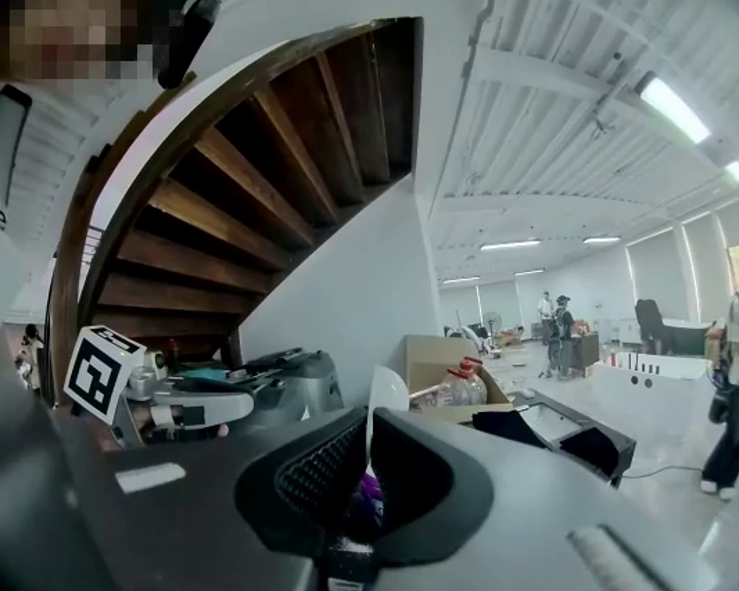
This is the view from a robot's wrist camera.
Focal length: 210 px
How much distance separates the camera from the surface at (222, 305) in feet? 4.6 ft
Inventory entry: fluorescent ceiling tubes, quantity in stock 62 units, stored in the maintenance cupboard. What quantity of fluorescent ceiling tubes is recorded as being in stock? 62 units
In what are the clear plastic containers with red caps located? The clear plastic containers with red caps are in an open cardboard box.
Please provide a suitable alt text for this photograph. A wide-angle view from a gripper shows a curved wooden staircase beside a bright, white room with people in the background.
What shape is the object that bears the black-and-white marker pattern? The object bearing the marker pattern is a cube.
